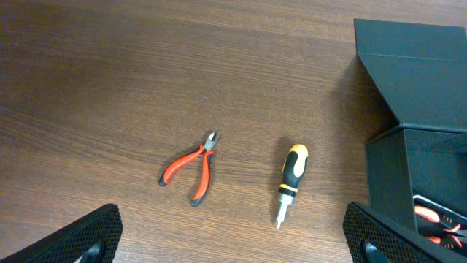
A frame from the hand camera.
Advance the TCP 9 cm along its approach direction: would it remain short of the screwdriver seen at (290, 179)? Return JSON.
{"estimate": true}
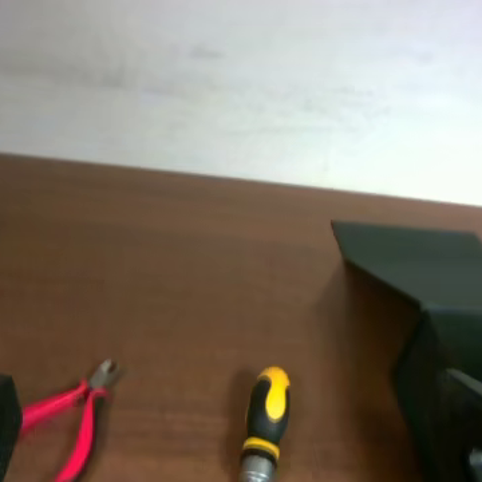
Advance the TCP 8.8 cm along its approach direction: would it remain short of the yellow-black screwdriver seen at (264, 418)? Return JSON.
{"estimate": true}
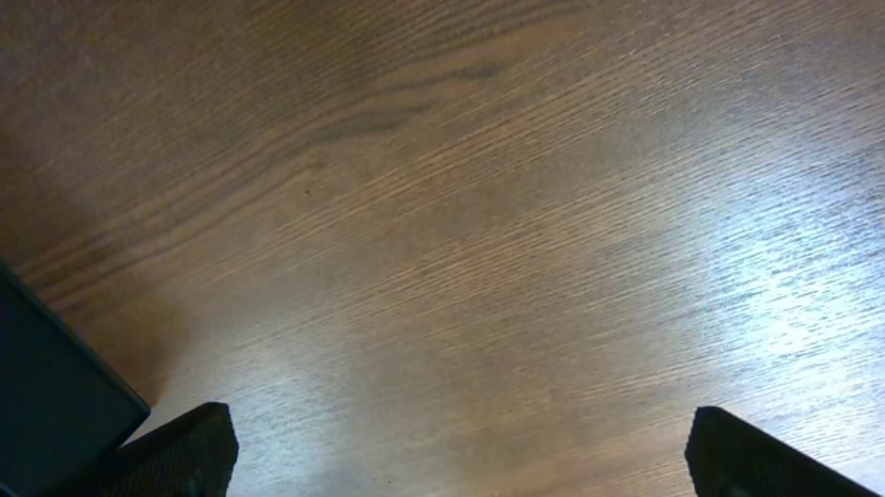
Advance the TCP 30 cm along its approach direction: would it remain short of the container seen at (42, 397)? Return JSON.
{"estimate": false}
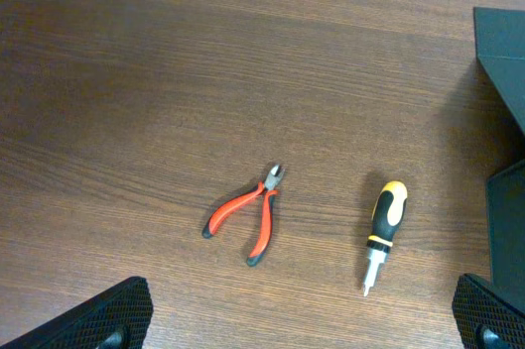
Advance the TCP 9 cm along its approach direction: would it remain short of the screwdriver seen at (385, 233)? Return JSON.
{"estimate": true}
